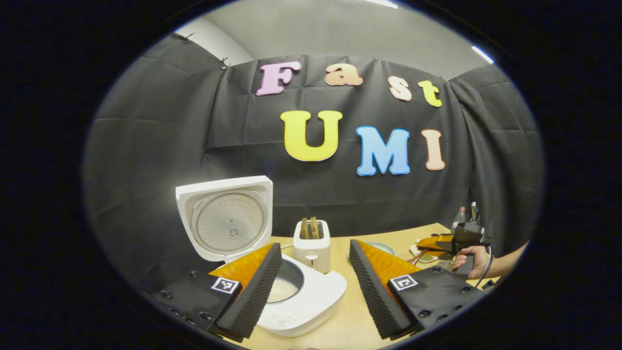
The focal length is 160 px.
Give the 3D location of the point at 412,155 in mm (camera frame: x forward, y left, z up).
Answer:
(825, -632, 160)

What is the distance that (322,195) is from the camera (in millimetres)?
884

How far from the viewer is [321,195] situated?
88.4 centimetres

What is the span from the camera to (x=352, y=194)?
878 mm

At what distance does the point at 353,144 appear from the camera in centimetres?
84.7

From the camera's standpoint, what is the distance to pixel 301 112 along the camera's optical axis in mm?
831

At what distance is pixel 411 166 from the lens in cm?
83.4

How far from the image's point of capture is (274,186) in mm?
872

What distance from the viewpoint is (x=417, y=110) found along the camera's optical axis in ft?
2.57

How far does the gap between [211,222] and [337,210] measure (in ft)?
2.37

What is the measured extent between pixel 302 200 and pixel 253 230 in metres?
0.49

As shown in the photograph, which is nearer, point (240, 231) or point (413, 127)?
point (240, 231)

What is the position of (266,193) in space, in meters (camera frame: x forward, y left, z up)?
(0.410, 0.127, -0.049)

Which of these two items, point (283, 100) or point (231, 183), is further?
point (283, 100)

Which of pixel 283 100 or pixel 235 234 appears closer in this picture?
pixel 235 234

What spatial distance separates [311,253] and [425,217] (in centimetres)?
90.9

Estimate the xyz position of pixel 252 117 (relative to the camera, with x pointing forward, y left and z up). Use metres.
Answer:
(0.834, 0.367, 0.422)

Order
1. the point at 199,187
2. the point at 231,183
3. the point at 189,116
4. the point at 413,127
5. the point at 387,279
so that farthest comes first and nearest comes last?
the point at 413,127
the point at 189,116
the point at 231,183
the point at 199,187
the point at 387,279

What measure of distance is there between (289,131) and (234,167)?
411 millimetres

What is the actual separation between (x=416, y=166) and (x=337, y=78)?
82.6 centimetres

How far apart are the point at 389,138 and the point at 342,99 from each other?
1.299 ft

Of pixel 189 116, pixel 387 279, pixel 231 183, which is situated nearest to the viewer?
pixel 387 279

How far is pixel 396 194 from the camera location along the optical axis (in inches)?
33.89
